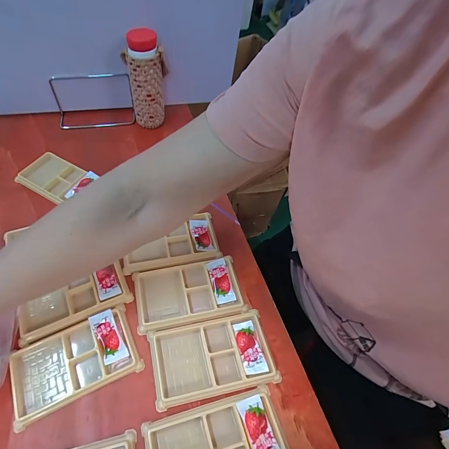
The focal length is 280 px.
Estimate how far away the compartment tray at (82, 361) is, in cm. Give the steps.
Edges: (12, 394), (131, 334)
Actual size ≈ 15.1 cm
Apparent size = √((131 - 12)² + (394 - 334)²) = 133 px
Depth = focal length · actual size / apparent size = 280 · 15.1 / 133 = 31.8 cm
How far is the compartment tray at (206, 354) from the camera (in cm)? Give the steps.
Edges: (153, 373), (267, 344)
Actual size ≈ 13.5 cm
Apparent size = √((267 - 153)² + (373 - 344)²) = 118 px
Depth = focal length · actual size / apparent size = 280 · 13.5 / 118 = 32.0 cm
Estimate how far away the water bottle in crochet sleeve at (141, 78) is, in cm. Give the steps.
Edges: (136, 27), (159, 126)
Actual size ≈ 18.2 cm
Apparent size = √((159 - 136)² + (126 - 27)²) = 102 px
Depth = focal length · actual size / apparent size = 280 · 18.2 / 102 = 50.0 cm
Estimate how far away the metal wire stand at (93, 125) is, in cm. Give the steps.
Edges: (56, 103), (132, 98)
Actual size ≈ 14.9 cm
Apparent size = √((132 - 56)² + (103 - 98)²) = 76 px
Depth = focal length · actual size / apparent size = 280 · 14.9 / 76 = 54.9 cm
